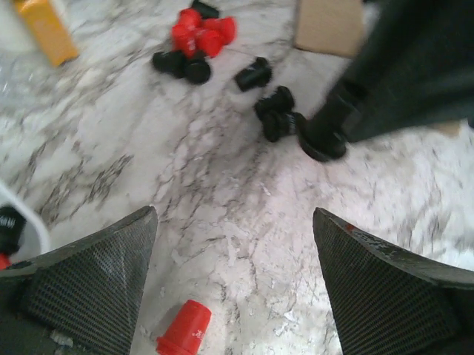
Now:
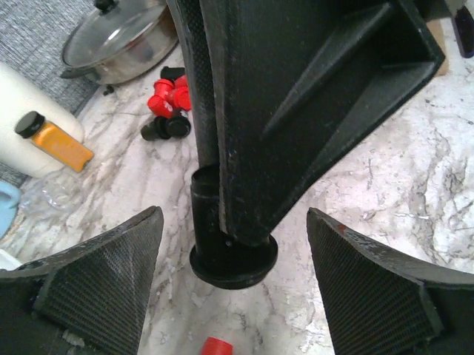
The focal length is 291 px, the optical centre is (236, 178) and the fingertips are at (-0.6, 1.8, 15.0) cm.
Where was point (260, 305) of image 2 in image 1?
[244, 282]
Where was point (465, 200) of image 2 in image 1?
[441, 246]
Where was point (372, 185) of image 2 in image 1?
[372, 206]
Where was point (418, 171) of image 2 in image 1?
[411, 209]
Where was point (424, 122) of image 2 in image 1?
[427, 169]
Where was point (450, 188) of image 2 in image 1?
[432, 232]
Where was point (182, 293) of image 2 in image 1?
[162, 246]
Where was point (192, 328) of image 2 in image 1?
[167, 284]
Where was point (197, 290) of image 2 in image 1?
[179, 248]
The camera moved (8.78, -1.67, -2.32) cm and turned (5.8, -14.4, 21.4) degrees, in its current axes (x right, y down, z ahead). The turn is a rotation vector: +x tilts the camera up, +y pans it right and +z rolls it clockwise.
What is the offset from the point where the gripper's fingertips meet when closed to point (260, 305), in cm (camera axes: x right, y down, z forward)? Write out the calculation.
In image 1: (244, 282)
Lens distortion: small
Corrected for the turn = (244, 282) rotated by (-5.8, 14.4, -21.4) degrees = (368, 298)
Disparity in x = 368 - 260 = 108 px
Pixels from centre = 368 - 236 = 132 px
Depth = (focal length * move right - pixels from centre * move ahead) / disparity = (291 * 8.78 - 132 * (-2.32)) / 108 = (2554.98 - (-306.24)) / 108 = 2861.22 / 108 = 26.5 cm
Right of the camera = (x - centre x) * depth / focal length = (260 - 236) * 26.5 / 291 = 2.2 cm
Down from the camera = (y - centre y) * depth / focal length = (305 - 178) * 26.5 / 291 = 11.6 cm
From the fingertips = (right, down, depth) - fingertips = (2.2, 11.6, 26.5) - (-0.6, 1.8, 15.0) = (2.8, 9.8, 11.5) cm
Between the fingers? no
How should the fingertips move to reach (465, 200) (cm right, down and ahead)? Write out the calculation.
In image 1: (441, 246)
Lens distortion: small
Corrected for the turn = (441, 246) rotated by (-5.8, 14.4, -21.4) degrees = (604, 180)
Disparity in x = 604 - 465 = 139 px
Pixels from centre = 604 - 236 = 368 px
Depth = (focal length * move right - pixels from centre * move ahead) / disparity = (291 * 8.78 - 368 * (-2.32)) / 139 = (2554.98 - (-853.76)) / 139 = 3408.74 / 139 = 24.5 cm
Right of the camera ~ 19.5 cm
Down from the camera ~ 1.8 cm
From the fingertips = (right, down, depth) - fingertips = (19.5, 1.8, 24.5) - (-0.6, 1.8, 15.0) = (20.1, 0.0, 9.5) cm
Between the fingers? no
